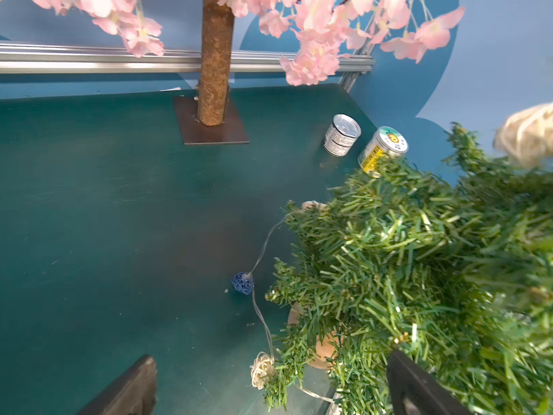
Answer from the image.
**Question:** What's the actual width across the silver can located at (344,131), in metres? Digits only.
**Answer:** 0.069

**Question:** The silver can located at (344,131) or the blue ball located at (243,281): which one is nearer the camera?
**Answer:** blue ball

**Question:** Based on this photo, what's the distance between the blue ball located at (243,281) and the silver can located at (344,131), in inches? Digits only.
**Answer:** 15.9

